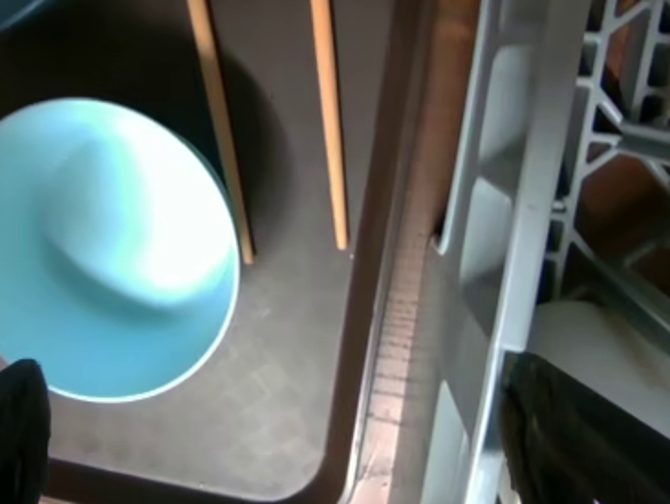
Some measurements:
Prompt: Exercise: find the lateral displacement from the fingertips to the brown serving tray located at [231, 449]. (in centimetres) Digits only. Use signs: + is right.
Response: -1.7

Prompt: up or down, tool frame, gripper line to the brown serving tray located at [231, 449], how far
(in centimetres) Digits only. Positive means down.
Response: 16.0

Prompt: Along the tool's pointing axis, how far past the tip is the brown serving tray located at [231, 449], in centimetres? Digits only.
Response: 13.5

